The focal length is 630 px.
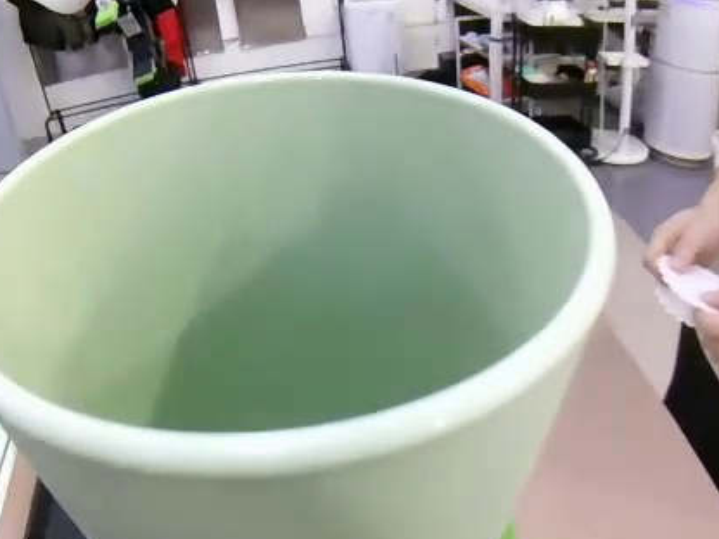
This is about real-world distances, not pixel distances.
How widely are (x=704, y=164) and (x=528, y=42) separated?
104.8cm

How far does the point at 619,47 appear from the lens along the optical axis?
9.223 feet

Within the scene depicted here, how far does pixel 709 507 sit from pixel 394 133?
1.361 ft

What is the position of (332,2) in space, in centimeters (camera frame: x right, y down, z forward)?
(-12.0, -155.8, 345.7)

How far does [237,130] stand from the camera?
4.49 inches

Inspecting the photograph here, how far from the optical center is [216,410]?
13.9 centimetres

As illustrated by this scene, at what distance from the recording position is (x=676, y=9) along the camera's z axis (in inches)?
100.67

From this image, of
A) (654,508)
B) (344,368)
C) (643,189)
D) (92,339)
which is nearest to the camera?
(92,339)

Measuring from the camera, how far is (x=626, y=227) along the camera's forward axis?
7.740 feet

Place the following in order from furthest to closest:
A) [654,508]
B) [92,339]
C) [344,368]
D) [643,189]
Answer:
[643,189] > [654,508] > [344,368] > [92,339]

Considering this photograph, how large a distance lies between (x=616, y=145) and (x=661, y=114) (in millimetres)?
302

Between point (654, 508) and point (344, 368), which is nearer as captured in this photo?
point (344, 368)

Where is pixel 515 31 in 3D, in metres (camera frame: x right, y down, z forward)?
(0.733, -1.085, 2.697)

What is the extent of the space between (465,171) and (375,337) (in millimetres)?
45

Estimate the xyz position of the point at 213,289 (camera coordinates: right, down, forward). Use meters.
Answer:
(-0.030, 0.004, 0.127)

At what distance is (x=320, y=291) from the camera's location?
0.436ft

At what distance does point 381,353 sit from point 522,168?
5.7 centimetres

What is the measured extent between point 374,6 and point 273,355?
3.483 meters

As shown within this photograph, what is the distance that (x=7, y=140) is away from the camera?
124.02 inches

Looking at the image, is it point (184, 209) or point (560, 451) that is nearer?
point (184, 209)

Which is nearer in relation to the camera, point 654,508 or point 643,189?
point 654,508

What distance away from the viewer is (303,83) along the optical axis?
11.3 centimetres

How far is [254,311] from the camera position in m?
0.134
